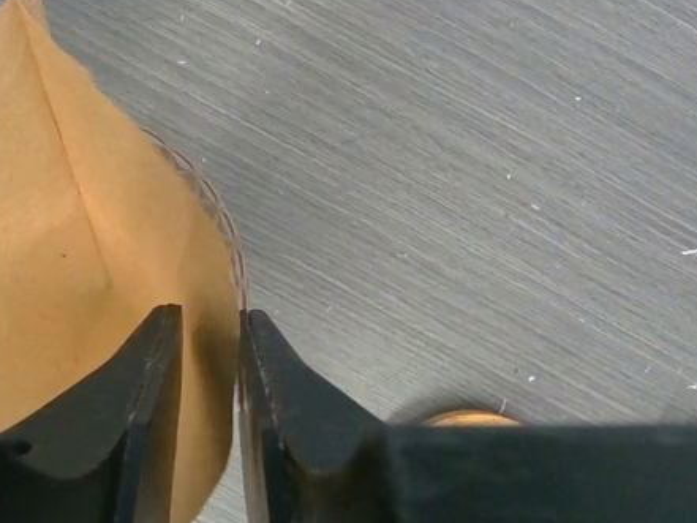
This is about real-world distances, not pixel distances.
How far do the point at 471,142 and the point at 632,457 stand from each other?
1.175 feet

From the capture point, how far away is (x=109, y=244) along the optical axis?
0.140 meters

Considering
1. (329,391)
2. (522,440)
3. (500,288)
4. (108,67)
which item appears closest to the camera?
(522,440)

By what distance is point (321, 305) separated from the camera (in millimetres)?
366

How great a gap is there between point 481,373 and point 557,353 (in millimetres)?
42

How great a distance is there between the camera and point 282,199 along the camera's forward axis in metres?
0.363

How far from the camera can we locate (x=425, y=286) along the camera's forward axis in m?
0.377

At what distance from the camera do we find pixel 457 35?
38.4cm

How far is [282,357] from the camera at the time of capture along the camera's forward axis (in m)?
0.111

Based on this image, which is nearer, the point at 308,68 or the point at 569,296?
the point at 308,68

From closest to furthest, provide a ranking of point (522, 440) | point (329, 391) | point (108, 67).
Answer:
point (522, 440) → point (329, 391) → point (108, 67)

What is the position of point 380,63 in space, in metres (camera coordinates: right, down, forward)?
(0.016, -0.107, 0.375)

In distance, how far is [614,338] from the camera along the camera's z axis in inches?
15.60

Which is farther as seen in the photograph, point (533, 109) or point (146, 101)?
point (533, 109)

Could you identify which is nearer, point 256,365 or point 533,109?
point 256,365

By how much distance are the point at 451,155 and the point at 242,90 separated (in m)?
0.117

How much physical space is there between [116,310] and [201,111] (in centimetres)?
22.9

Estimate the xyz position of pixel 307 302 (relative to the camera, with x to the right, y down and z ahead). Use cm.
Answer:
(-2.3, 2.2, 36.4)

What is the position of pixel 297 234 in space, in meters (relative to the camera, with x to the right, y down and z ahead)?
(-0.028, -0.014, 0.364)

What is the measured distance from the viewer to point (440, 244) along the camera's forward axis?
379 mm

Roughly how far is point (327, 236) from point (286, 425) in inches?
11.25

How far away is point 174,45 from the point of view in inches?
13.91

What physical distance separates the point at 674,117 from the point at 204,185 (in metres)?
0.258
